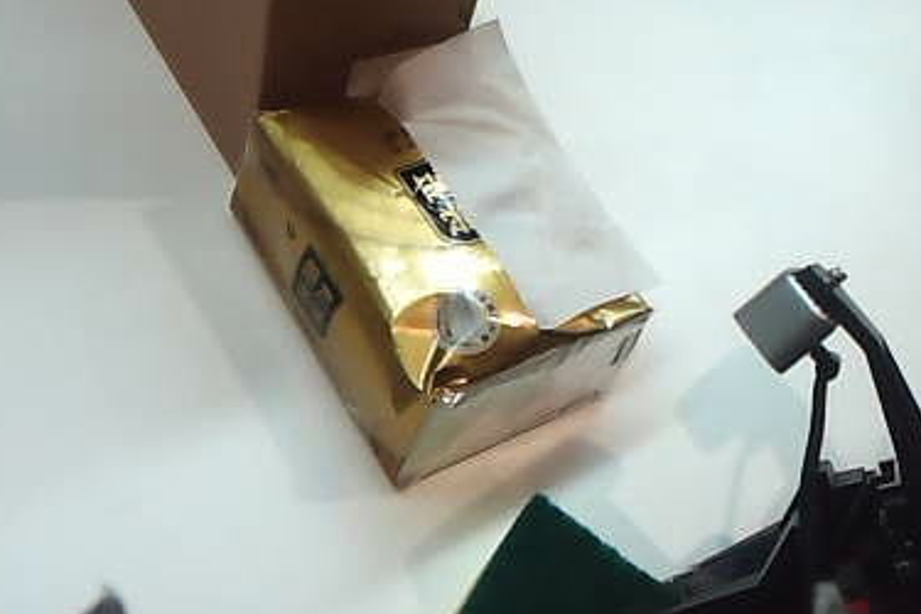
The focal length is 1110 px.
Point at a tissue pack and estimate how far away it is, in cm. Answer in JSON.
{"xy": [443, 364], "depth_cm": 36.1}
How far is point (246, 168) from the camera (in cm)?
42.2
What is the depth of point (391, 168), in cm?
40.1
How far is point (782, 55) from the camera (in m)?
0.652
